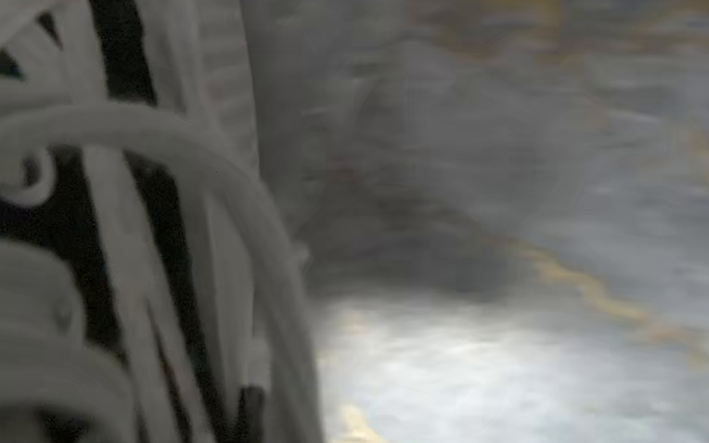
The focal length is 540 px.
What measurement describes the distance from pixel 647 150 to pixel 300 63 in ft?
0.21

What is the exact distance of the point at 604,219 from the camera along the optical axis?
0.12 metres

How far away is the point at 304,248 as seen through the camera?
0.395ft

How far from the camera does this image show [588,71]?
0.11 metres

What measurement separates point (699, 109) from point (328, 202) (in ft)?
0.22

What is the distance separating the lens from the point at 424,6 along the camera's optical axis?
0.10 meters

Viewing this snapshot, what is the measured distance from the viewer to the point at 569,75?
0.11 meters

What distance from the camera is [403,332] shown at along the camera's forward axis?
0.13 meters

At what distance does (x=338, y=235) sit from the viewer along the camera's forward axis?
0.391 feet

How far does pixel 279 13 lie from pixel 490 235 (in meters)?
0.06

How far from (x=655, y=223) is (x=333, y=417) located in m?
0.07

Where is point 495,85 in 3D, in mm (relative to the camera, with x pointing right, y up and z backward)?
(25, 24, -107)

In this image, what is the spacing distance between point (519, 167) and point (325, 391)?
6.2cm

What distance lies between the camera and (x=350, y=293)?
123 mm

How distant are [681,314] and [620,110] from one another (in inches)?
1.48

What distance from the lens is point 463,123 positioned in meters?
0.11

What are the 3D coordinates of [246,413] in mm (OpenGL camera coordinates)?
(-17, -26, -86)

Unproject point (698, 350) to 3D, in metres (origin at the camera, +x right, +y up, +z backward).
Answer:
(0.060, -0.020, -0.123)
